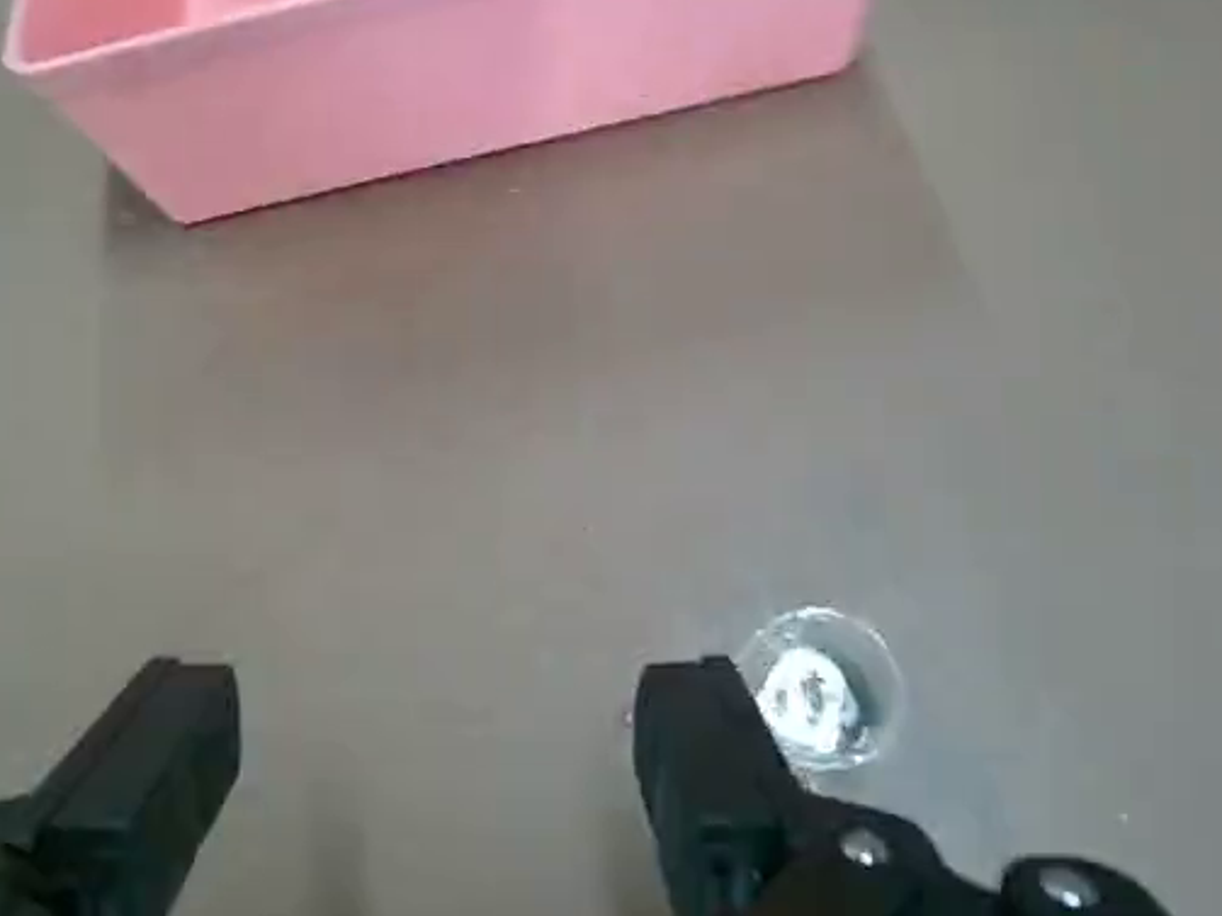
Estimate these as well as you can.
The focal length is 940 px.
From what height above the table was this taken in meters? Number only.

0.298

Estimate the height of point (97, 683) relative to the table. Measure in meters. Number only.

0.000

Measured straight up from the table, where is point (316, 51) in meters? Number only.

0.080

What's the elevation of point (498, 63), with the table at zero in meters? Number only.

0.053

